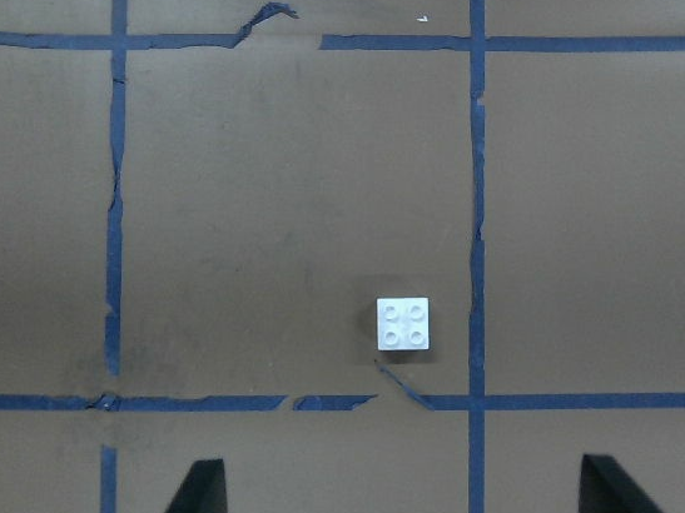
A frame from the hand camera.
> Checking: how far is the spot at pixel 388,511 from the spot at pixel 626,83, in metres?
~0.321 metres
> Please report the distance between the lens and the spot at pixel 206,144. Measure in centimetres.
~38.6 centimetres
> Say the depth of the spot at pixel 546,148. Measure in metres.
~0.381 metres
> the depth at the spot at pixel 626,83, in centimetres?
~38.2 centimetres
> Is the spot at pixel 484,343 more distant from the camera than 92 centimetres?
no
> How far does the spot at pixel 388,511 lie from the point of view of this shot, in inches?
~14.7 inches
